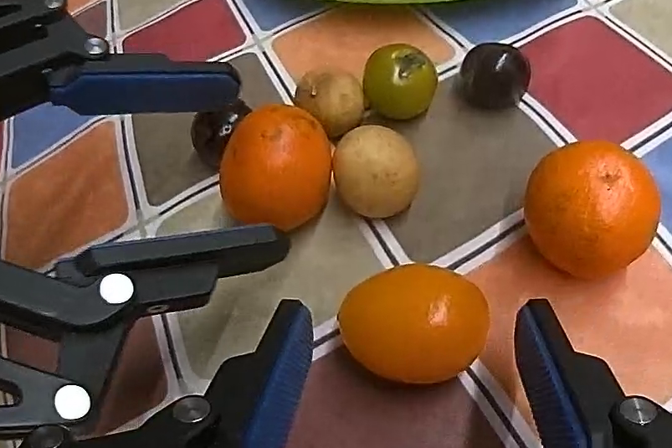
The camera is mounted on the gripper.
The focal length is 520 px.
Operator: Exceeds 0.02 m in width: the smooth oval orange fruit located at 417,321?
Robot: Yep
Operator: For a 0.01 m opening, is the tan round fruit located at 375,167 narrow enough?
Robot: Nope
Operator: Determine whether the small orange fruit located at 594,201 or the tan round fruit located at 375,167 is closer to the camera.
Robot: The closer one is the small orange fruit.
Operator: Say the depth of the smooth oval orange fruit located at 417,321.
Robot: Its depth is about 0.115 m.
